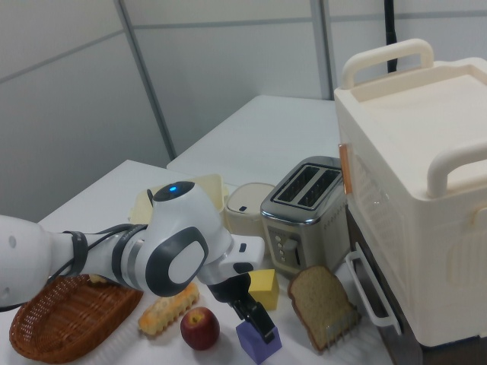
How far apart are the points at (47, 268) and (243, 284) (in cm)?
35.5
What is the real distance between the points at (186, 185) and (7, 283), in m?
0.293
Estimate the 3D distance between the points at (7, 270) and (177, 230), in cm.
25.0
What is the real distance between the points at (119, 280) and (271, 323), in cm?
27.4
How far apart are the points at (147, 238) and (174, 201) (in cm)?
6.8
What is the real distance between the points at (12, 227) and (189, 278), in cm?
26.4
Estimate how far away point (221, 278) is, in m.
0.769
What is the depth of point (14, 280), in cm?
50.4
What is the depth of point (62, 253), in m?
0.664
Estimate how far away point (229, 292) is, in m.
0.794
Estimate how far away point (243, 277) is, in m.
0.804
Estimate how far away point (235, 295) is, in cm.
79.9
